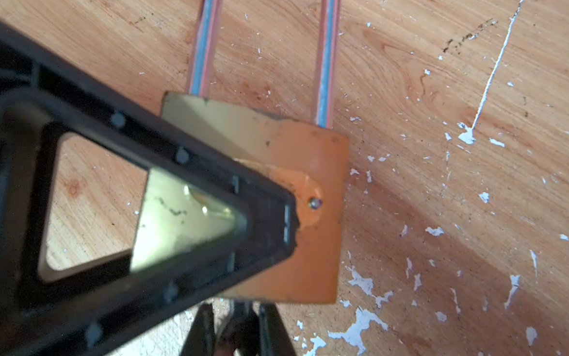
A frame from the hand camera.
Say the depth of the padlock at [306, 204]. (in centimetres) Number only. 9.2
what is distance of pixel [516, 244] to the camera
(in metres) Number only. 0.253
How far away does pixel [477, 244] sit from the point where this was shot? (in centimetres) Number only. 25.2
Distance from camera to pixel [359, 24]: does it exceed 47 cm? No.
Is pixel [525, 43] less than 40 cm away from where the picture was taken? Yes.
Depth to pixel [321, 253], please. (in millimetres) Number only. 95
